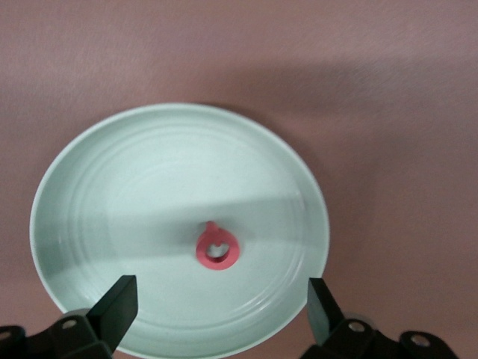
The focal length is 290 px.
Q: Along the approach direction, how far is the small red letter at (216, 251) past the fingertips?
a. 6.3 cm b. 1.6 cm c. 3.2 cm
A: a. 6.3 cm
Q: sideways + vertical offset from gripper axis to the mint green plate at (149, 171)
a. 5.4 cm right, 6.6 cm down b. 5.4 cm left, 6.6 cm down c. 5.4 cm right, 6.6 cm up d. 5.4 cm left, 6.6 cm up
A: d. 5.4 cm left, 6.6 cm up
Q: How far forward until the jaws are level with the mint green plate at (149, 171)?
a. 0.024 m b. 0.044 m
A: b. 0.044 m
